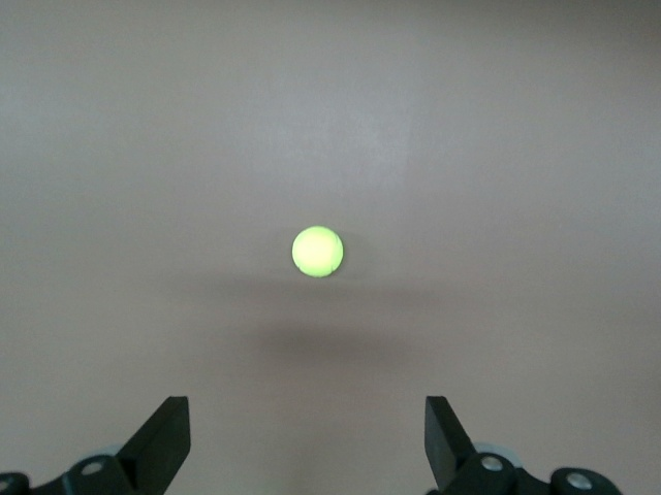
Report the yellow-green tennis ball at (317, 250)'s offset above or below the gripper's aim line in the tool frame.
3.4 cm up
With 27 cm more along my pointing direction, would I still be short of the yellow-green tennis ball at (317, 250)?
yes
